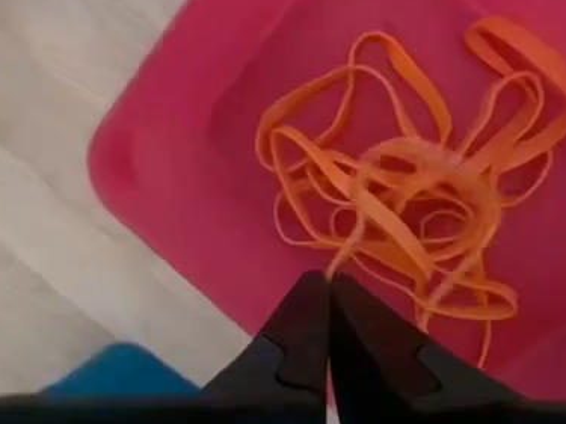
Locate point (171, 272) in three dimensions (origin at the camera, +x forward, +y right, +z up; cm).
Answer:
(23.4, -5.3, -2.9)

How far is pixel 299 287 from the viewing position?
3.79 inches

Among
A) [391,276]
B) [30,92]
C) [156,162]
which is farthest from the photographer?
[30,92]

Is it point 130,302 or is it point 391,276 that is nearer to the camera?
point 391,276

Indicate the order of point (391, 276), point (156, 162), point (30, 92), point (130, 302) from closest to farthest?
point (156, 162)
point (391, 276)
point (30, 92)
point (130, 302)

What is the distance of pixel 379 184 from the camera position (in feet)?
0.600

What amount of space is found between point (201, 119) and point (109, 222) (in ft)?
0.240

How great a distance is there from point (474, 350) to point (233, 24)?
162 mm

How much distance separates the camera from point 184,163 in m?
0.197

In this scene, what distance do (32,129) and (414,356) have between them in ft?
0.715

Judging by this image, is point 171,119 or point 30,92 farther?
point 30,92

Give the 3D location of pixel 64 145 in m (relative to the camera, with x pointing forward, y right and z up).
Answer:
(0.227, -0.102, 0.031)

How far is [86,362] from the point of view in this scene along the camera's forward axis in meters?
0.240

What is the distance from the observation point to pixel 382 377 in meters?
0.066

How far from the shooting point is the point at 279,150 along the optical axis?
197 millimetres

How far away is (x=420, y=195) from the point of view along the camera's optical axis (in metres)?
0.183

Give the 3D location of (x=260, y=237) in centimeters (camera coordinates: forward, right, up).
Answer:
(21.0, -1.0, -1.1)

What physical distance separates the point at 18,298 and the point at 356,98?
8.15 inches

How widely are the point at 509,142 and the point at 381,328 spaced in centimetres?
12.2

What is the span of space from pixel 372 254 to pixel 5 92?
18.2 centimetres

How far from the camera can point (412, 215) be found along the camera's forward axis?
0.189 m

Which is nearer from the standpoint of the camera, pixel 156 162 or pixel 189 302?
pixel 156 162

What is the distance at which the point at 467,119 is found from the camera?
7.07 inches
